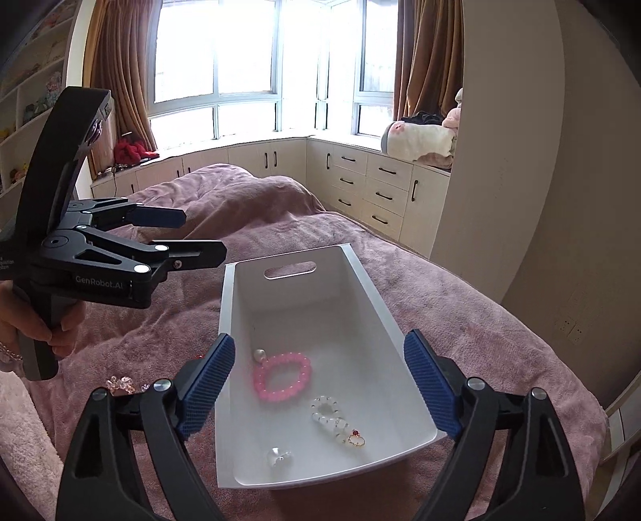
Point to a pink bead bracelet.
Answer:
(281, 376)

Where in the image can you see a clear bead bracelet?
(331, 415)

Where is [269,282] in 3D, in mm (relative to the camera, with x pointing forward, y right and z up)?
(372, -78, -24)

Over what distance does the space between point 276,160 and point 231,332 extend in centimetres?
190.4

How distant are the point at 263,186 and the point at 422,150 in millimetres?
945

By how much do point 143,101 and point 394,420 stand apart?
236.5 cm

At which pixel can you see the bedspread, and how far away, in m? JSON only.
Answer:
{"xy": [461, 320], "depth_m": 0.345}

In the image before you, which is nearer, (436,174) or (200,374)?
(200,374)

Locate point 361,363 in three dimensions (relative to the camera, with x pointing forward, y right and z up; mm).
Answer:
(306, 54, -127)

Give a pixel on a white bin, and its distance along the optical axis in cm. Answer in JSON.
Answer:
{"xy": [376, 317], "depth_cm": 25.3}

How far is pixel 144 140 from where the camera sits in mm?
1411

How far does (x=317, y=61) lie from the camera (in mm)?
2089

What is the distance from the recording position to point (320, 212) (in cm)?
71.5

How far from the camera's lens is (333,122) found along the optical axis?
247.8cm

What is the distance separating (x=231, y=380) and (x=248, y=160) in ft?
6.100

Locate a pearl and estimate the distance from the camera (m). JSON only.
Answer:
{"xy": [260, 354], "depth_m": 0.317}

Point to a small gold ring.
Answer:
(355, 439)

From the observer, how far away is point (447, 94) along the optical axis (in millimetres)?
1190

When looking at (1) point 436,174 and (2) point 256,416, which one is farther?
(1) point 436,174

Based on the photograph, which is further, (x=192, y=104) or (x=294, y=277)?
(x=192, y=104)

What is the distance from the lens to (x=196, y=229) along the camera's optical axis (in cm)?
53.3

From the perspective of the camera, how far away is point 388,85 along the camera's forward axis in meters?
1.700

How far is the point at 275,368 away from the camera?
30.6cm
